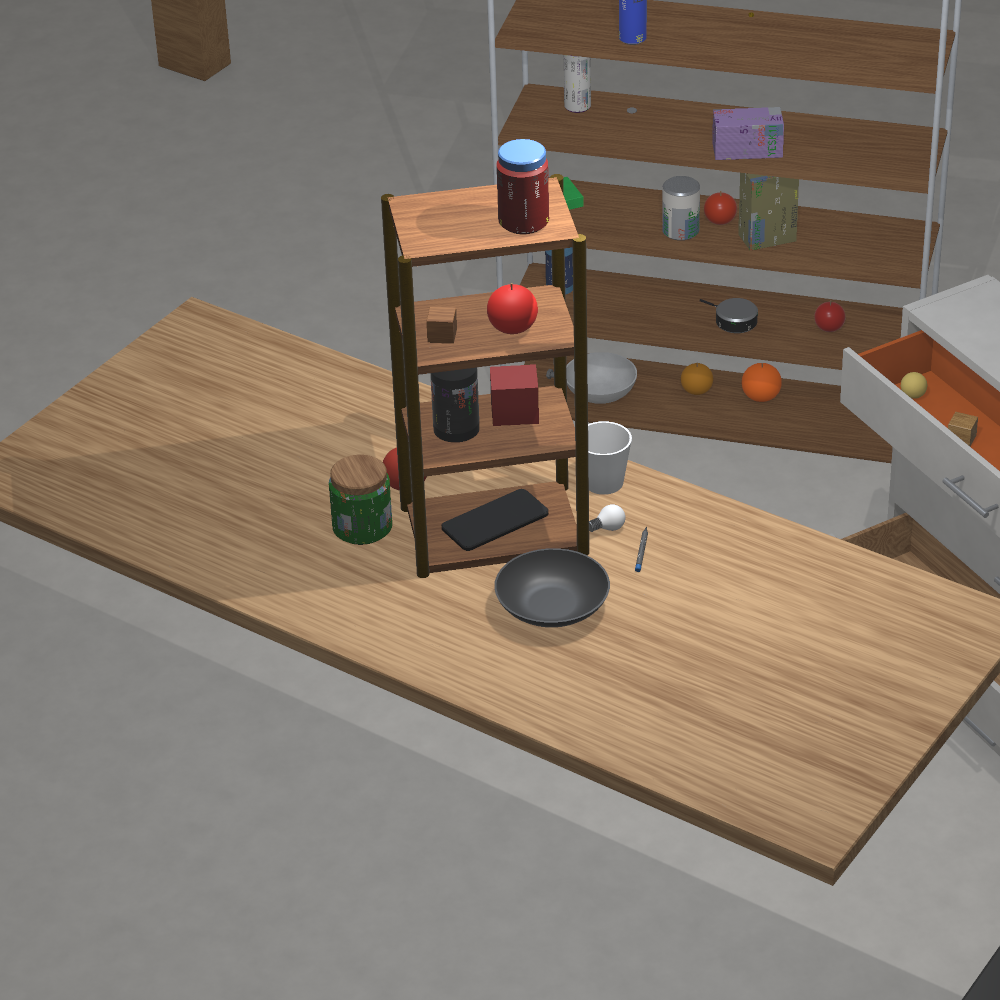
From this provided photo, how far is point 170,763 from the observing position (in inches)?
198.62

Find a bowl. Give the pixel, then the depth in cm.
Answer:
(552, 587), 395.7 cm

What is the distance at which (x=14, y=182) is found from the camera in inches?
261.65

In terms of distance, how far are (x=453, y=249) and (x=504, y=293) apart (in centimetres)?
14.2

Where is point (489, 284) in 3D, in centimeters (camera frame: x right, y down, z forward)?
(-2.3, -48.2, 624.4)

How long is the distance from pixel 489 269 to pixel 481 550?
2356 mm

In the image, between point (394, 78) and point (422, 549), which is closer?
point (422, 549)

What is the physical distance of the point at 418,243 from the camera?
12.115 ft

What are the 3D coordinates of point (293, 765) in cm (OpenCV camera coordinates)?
(-37.2, 47.9, 503.2)

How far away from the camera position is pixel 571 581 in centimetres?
396.1

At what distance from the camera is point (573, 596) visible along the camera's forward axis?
394.0cm

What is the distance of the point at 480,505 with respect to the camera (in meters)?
4.094

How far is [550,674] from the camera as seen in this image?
381.7 centimetres

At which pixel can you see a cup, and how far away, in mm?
(607, 456), 4070 mm

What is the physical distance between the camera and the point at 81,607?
5.398 meters

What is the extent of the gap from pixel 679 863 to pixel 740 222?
1.397 metres

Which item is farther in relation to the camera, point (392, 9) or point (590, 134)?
point (392, 9)

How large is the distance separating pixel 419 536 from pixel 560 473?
0.284 metres

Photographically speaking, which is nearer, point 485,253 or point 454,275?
point 485,253
